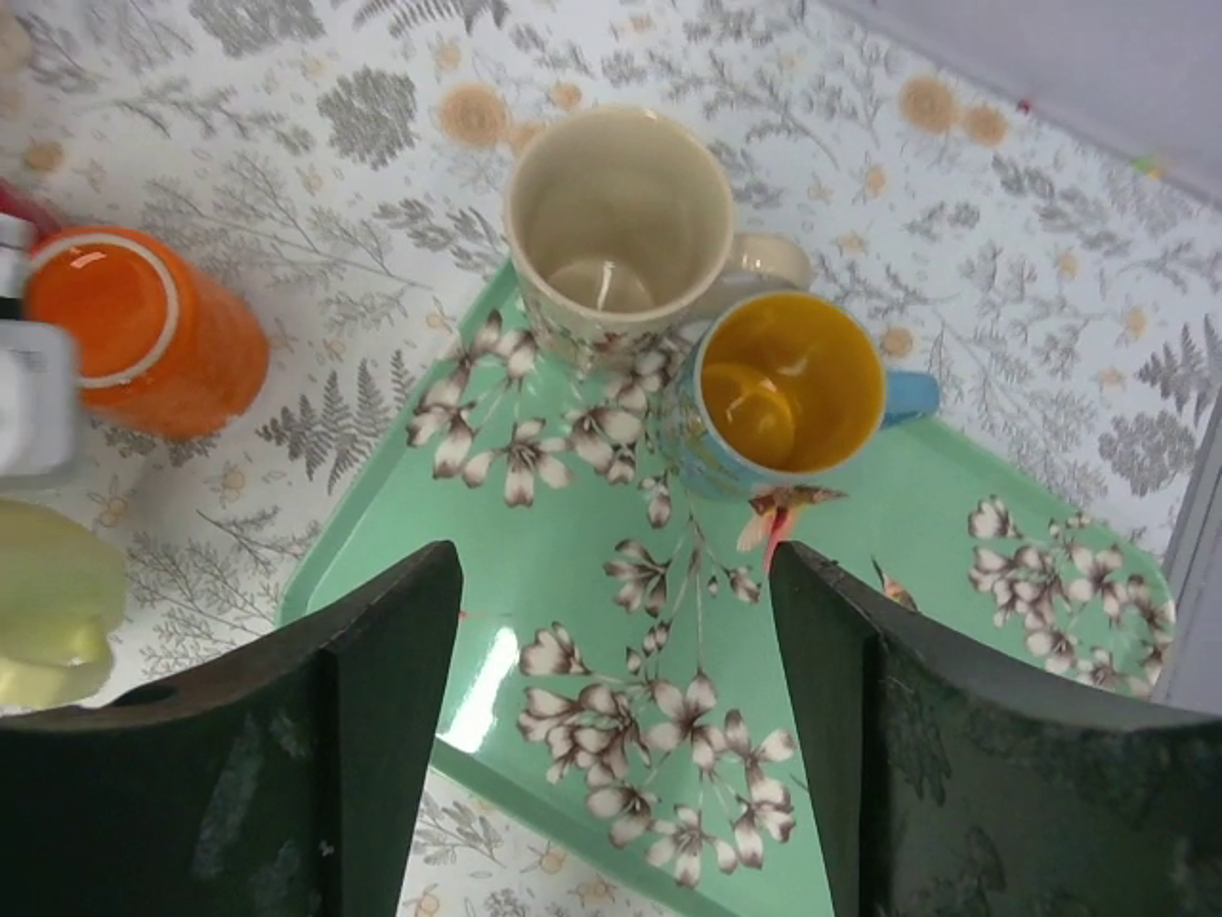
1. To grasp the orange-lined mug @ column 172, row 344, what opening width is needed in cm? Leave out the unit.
7.7
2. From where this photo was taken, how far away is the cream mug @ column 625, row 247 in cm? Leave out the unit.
40.3
